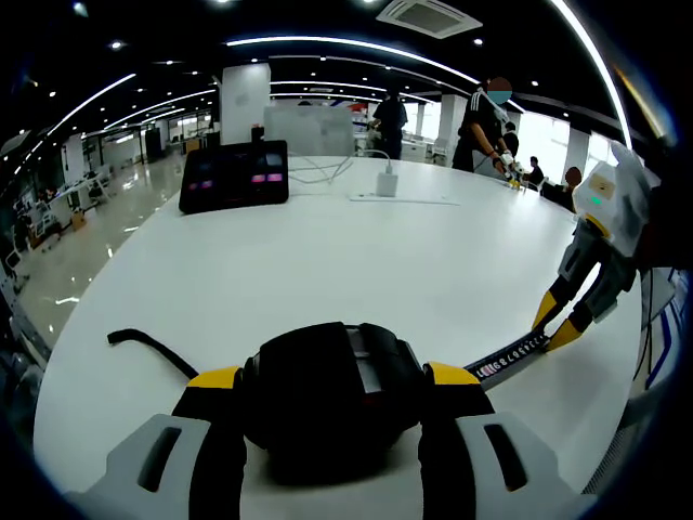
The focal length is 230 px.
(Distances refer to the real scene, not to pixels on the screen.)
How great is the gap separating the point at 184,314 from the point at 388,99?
10.454 ft

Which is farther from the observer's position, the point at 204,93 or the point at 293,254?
the point at 204,93

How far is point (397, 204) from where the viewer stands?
18.72 inches

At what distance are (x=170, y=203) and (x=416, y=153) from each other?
13.502 feet

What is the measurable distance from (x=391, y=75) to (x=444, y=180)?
562.0 cm

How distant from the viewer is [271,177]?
42.2 centimetres

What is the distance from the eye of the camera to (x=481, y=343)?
17.9 centimetres

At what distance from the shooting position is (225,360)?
0.156 meters

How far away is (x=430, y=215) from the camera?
1.431 ft

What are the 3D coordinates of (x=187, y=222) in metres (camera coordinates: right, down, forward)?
(-0.282, -0.075, 0.356)

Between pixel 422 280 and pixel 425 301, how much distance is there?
0.123 feet

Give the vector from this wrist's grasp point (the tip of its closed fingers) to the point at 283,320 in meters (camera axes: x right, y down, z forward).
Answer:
(-0.054, -0.007, 0.082)

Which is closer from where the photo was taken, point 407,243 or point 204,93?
point 407,243

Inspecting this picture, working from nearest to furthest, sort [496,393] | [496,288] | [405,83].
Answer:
[496,393] → [496,288] → [405,83]

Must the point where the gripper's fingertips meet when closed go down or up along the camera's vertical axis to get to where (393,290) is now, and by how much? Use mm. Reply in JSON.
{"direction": "up", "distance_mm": 29}

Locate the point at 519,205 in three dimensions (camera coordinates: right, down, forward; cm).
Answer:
(72.2, -23.1, 68.6)

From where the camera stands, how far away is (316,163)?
2.722ft

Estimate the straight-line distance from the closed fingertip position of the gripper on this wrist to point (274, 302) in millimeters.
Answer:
121

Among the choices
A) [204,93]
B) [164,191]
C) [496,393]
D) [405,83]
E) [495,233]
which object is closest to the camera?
[496,393]

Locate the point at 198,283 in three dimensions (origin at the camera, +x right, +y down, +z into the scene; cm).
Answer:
(-16.1, 2.3, 22.7)

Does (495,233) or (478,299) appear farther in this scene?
(495,233)

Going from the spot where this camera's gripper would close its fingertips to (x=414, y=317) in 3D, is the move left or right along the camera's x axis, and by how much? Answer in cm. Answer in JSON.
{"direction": "right", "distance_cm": 6.9}

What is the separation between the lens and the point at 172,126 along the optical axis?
376.5cm

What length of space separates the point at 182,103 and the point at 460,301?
654.4cm

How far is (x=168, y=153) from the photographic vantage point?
152.97 inches

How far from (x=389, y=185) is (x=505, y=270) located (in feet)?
0.982

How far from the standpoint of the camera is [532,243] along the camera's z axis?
386 millimetres
